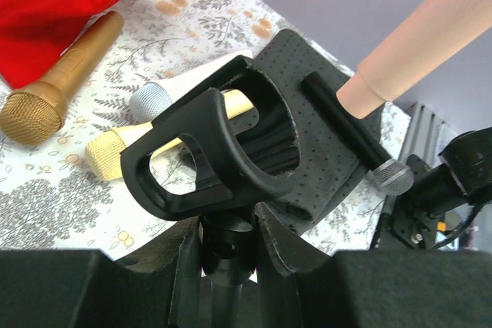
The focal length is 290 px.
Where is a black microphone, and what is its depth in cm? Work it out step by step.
Pixel: (392, 172)
Edges: (301, 82), (406, 191)
Size in pixels = √((406 - 301)² + (191 - 82)²) = 151 px
Actual size ≈ 23.2 cm
Distance = focal length × actual size / size in pixels = 290 × 23.2 / 151 = 44.6 cm
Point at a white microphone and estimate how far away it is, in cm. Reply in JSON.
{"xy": [160, 92], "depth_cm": 32.1}
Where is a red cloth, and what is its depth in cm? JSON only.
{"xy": [28, 29], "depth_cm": 32.7}
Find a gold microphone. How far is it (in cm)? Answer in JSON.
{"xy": [32, 115], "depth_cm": 25.5}
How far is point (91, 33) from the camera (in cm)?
35.5
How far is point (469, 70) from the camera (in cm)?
58.8
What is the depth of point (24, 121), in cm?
25.2
